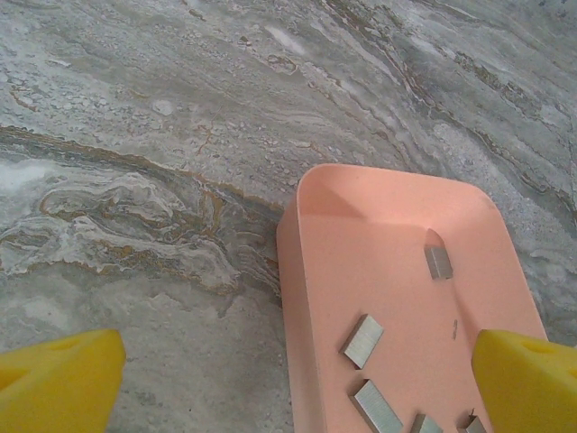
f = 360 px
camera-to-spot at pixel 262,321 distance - 169 mm.
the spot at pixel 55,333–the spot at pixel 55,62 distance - 135 mm.
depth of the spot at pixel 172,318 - 153 mm.
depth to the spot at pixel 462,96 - 324 mm.
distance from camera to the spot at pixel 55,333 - 134 mm.
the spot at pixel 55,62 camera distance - 179 mm.
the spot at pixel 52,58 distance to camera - 179 mm.
